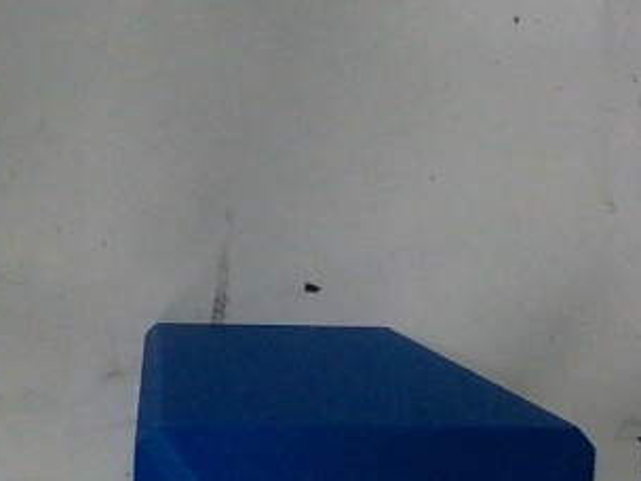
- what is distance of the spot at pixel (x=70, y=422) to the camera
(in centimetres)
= 14.1
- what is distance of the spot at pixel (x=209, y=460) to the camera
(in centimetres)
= 7.5
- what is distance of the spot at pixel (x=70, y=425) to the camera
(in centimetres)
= 14.1
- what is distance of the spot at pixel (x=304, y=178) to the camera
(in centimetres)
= 14.8
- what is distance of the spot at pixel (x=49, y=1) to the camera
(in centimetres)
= 13.8
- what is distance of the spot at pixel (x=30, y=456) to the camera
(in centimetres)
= 14.0
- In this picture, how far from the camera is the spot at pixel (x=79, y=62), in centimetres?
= 13.9
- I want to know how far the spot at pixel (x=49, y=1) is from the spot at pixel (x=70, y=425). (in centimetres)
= 7.3
